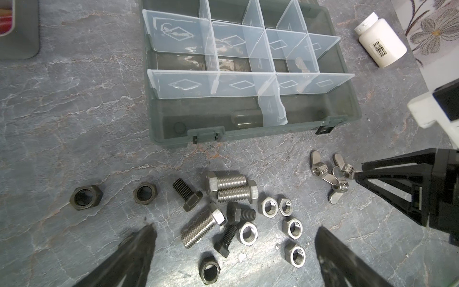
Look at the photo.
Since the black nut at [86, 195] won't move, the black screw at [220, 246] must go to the left in the image to meet it.
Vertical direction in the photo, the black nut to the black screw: down.
